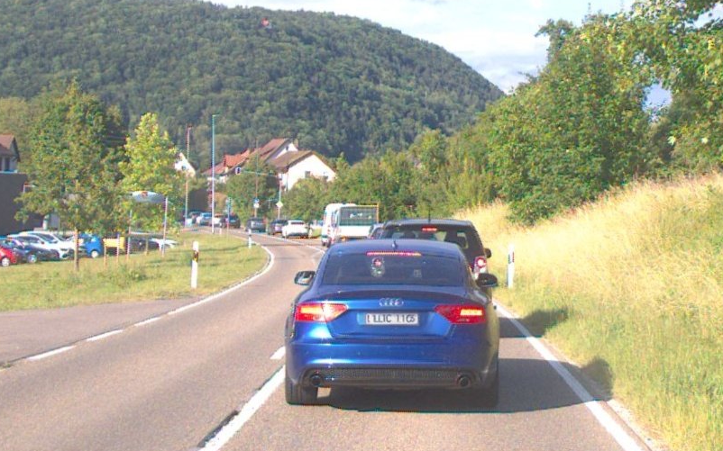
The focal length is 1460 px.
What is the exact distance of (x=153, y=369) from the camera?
50.8 feet

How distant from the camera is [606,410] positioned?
12.2 m

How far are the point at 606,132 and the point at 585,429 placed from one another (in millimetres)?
45566

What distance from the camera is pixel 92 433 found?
10716 millimetres

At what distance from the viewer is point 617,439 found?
415 inches

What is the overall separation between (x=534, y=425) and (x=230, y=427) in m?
2.34

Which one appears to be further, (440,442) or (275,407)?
(275,407)

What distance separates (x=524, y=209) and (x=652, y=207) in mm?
20330

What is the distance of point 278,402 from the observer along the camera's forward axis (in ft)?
41.8

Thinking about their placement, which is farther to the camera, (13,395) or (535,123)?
(535,123)

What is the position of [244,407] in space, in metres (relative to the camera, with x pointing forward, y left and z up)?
(12.30, 0.96, -1.45)

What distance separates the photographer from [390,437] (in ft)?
34.9

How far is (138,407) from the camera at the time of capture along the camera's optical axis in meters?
12.3

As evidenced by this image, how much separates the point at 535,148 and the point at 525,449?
53288mm

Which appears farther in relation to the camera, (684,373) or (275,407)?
(684,373)

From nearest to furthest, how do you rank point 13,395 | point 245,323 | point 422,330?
point 422,330 < point 13,395 < point 245,323

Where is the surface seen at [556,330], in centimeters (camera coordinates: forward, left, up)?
(2084, -282, -145)

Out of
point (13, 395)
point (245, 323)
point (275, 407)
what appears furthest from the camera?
point (245, 323)

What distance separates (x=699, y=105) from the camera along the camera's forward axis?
2751 cm

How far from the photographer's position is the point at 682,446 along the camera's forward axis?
997cm

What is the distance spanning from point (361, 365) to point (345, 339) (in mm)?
239

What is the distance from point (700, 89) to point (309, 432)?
14361mm

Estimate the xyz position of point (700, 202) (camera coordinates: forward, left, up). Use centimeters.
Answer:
(3961, -936, 60)
